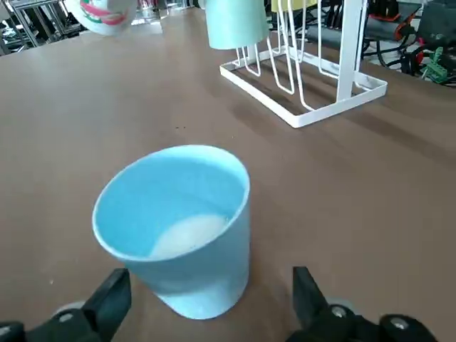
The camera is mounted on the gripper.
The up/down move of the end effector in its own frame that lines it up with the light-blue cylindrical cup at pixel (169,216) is 1 in up.
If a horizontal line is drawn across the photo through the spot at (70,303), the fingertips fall above it.
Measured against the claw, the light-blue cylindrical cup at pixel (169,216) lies left.
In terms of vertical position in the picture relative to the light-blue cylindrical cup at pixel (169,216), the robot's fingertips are further down.
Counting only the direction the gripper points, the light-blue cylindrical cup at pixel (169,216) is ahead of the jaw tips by 1 in.
